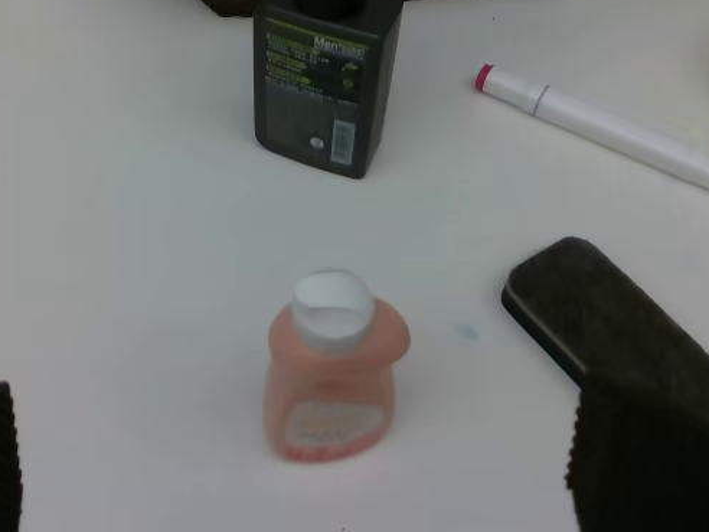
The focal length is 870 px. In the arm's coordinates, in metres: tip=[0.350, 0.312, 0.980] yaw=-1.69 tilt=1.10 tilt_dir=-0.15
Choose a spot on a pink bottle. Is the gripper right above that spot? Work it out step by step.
Pink bottle: at (330, 366)
Going straight down, the gripper lands: below the picture
Error right in the picture ≈ 0.031 m
Error up in the picture ≈ 0.098 m
Picture right, in the arm's axes = (cos(yaw), sin(yaw)) = (cos(-1.69), sin(-1.69)) = (-0.119, -0.993)
Picture up, in the arm's axes = (-sin(yaw), cos(yaw)) = (0.993, -0.119)
Move = error right * picture right + error up * picture up = 0.031 * (-0.119, -0.993) + 0.098 * (0.993, -0.119) = (0.094, -0.042) m
Goal = tip + move = (0.350, 0.312) + (0.094, -0.042) = (0.444, 0.270) m
Length of the move = sqrt(0.094^2 + (-0.042)^2) = 0.103 m
Lined up (within 0.02 m)? 0.103 >= 0.02, so no
